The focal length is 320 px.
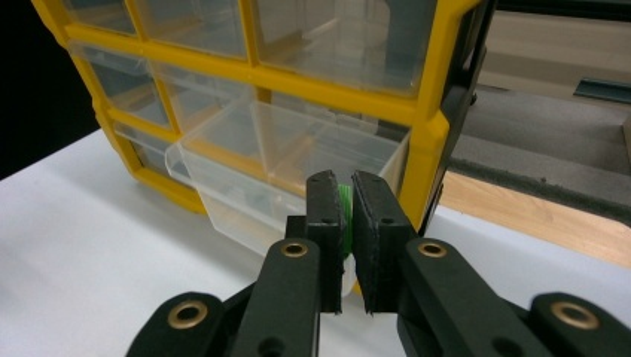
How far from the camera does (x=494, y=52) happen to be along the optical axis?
1.20 m

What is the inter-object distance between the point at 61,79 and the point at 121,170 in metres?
0.56

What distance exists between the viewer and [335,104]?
0.20m

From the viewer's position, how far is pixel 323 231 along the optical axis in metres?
0.08

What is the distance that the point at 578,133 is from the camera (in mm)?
1589

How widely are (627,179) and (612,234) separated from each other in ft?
4.37

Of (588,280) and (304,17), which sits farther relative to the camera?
(588,280)

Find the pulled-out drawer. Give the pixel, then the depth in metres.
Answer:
(283, 159), 0.238 metres

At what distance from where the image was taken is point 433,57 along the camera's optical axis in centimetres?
15.1

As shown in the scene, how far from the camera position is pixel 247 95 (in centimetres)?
23.7

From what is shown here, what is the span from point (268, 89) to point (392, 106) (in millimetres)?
95

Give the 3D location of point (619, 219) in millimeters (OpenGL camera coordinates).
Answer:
(1124, -152, -1185)

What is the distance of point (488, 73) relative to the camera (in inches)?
49.44

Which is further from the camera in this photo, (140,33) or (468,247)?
(468,247)

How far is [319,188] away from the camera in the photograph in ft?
0.33

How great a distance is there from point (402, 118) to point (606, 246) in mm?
371

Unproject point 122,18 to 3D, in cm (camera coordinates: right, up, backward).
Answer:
(-16.9, 14.1, -28.3)

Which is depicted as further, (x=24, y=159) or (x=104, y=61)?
(x=24, y=159)
